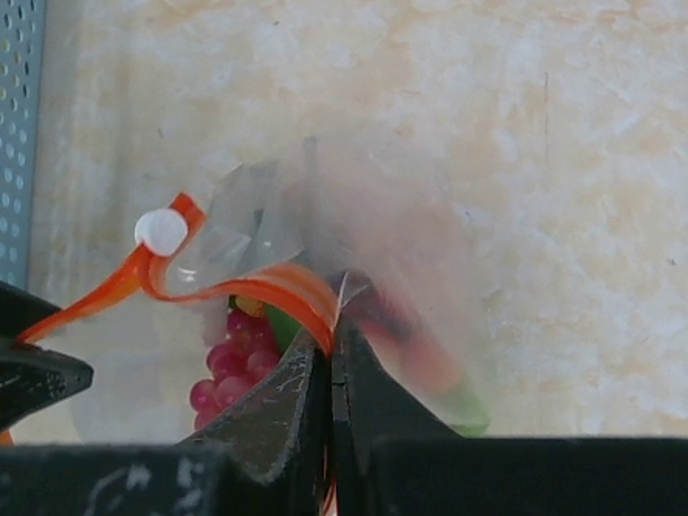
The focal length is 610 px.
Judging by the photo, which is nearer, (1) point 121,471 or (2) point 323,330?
(1) point 121,471

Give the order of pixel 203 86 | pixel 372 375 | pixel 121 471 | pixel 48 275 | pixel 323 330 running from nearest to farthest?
pixel 121 471
pixel 372 375
pixel 323 330
pixel 48 275
pixel 203 86

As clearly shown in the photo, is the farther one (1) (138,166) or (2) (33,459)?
(1) (138,166)

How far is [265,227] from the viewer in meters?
0.39

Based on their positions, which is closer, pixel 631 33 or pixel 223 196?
pixel 223 196

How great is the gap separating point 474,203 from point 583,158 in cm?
8.3

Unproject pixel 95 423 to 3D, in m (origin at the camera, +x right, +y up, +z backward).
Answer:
(-0.151, -0.100, -0.369)

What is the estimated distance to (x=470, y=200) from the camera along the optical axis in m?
0.40

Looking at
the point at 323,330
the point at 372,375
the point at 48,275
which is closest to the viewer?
the point at 372,375

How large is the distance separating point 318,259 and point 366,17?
17.6 cm

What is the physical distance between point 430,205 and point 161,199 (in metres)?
0.17

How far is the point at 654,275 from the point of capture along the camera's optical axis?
400mm

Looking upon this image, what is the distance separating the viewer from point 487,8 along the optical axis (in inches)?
16.77

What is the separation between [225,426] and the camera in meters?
0.08

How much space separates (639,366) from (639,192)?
116 mm

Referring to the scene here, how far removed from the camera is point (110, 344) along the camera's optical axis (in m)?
0.38

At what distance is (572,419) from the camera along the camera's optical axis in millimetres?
382

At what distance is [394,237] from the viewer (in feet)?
1.28

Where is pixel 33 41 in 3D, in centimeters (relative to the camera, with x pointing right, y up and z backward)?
(-19.6, 13.7, -37.8)

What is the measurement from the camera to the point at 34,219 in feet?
1.27

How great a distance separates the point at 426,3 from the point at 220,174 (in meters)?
0.19

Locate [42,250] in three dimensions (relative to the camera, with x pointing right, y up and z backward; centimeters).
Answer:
(-19.2, 0.5, -38.6)

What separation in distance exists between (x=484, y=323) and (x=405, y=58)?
188mm
